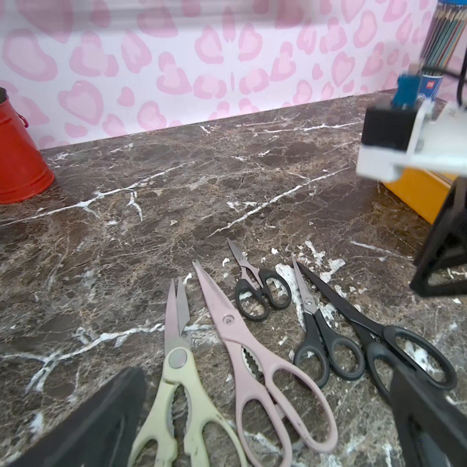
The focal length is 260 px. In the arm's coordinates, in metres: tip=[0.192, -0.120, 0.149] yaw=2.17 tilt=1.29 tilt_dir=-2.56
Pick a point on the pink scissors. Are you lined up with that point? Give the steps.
Pink scissors: at (239, 339)
Going straight down, the gripper lands at: (255, 457)
Gap right in the picture ≈ -0.018 m
Gap up in the picture ≈ 0.079 m
Picture right, in the arm's axes = (cos(yaw), sin(yaw)) = (cos(2.17), sin(2.17)) = (-0.564, 0.826)
Picture up, in the arm's axes = (-sin(yaw), cos(yaw)) = (-0.826, -0.564)
Move = gap right × picture right + gap up × picture up = -0.018 × (-0.564, 0.826) + 0.079 × (-0.826, -0.564) = (-0.055, -0.059) m
Goal = tip + move = (0.192, -0.120) + (-0.055, -0.059) = (0.137, -0.179) m
Distance to move = √((-0.055)² + (-0.059)²) = 0.081 m
Lined up (within 0.02 m)? 0.081 ≥ 0.02, so no
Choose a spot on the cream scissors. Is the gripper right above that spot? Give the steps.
Cream scissors: at (179, 365)
Going straight down, the gripper lands at: (255, 457)
Gap right in the picture ≈ -0.067 m
Gap up in the picture ≈ 0.056 m
Picture right, in the arm's axes = (cos(yaw), sin(yaw)) = (cos(2.17), sin(2.17)) = (-0.564, 0.826)
Picture up, in the arm's axes = (-sin(yaw), cos(yaw)) = (-0.826, -0.564)
Move = gap right × picture right + gap up × picture up = -0.067 × (-0.564, 0.826) + 0.056 × (-0.826, -0.564) = (-0.008, -0.087) m
Goal = tip + move = (0.192, -0.120) + (-0.008, -0.087) = (0.184, -0.207) m
Distance to move = √((-0.008)² + (-0.087)²) = 0.087 m
Lined up (within 0.02 m)? 0.087 ≥ 0.02, so no
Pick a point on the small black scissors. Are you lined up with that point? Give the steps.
Small black scissors: at (252, 287)
Going straight down, the gripper lands at: (255, 457)
Gap right in the picture ≈ -0.007 m
Gap up in the picture ≈ 0.135 m
Picture right, in the arm's axes = (cos(yaw), sin(yaw)) = (cos(2.17), sin(2.17)) = (-0.564, 0.826)
Picture up, in the arm's axes = (-sin(yaw), cos(yaw)) = (-0.826, -0.564)
Move = gap right × picture right + gap up × picture up = -0.007 × (-0.564, 0.826) + 0.135 × (-0.826, -0.564) = (-0.108, -0.082) m
Goal = tip + move = (0.192, -0.120) + (-0.108, -0.082) = (0.084, -0.202) m
Distance to move = √((-0.108)² + (-0.082)²) = 0.136 m
Lined up (within 0.02 m)? 0.136 ≥ 0.02, so no
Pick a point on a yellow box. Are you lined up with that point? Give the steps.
Yellow box: at (420, 188)
Going straight down, the gripper lands at: (255, 457)
Gap right in the picture ≈ 0.215 m
Gap up in the picture ≈ 0.260 m
Picture right, in the arm's axes = (cos(yaw), sin(yaw)) = (cos(2.17), sin(2.17)) = (-0.564, 0.826)
Picture up, in the arm's axes = (-sin(yaw), cos(yaw)) = (-0.826, -0.564)
Move = gap right × picture right + gap up × picture up = 0.215 × (-0.564, 0.826) + 0.260 × (-0.826, -0.564) = (-0.336, 0.031) m
Goal = tip + move = (0.192, -0.120) + (-0.336, 0.031) = (-0.144, -0.089) m
Distance to move = √((-0.336)² + 0.031²) = 0.337 m
Lined up (within 0.02 m)? 0.337 ≥ 0.02, so no
